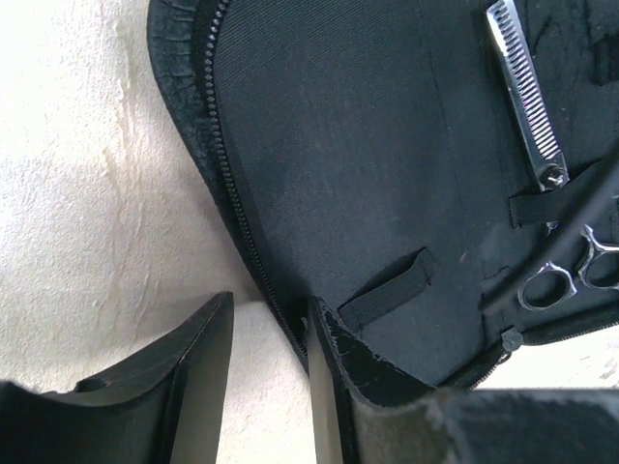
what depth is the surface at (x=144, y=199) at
12.4 cm
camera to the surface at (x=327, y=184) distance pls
14.2 cm
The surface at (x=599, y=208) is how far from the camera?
19.2 cm
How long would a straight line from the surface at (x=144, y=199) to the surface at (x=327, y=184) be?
5.9 cm
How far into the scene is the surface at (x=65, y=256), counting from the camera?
12.0 cm
